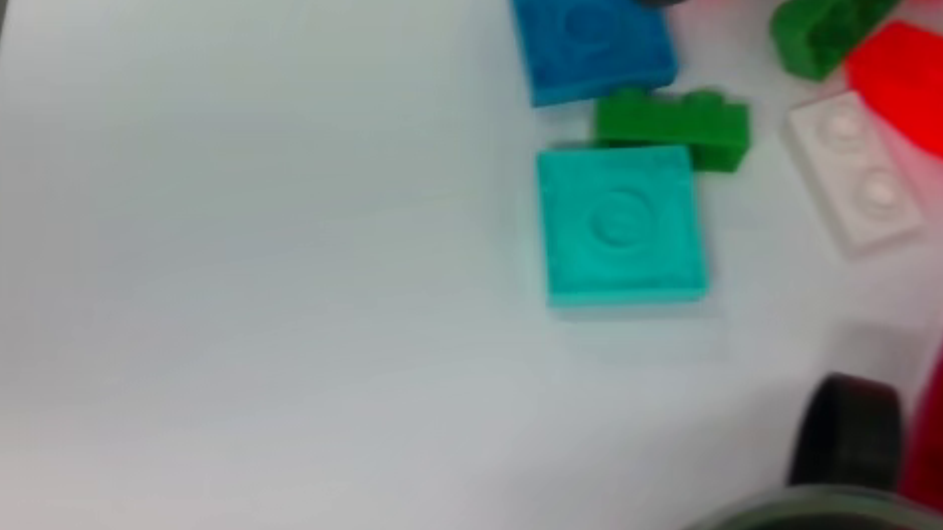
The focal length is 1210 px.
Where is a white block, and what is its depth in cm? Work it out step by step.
Pixel: (854, 175)
Edges: (819, 101), (885, 244)
Span in pixels = √((885 - 819)² + (244 - 101)²) = 157 px
Real span ≈ 3.3 cm
Depth = focal length × real span / span in pixels = 1210 × 3.3 / 157 = 25.4 cm
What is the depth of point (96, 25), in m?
0.289
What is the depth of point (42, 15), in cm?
29.1
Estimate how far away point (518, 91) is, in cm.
27.5
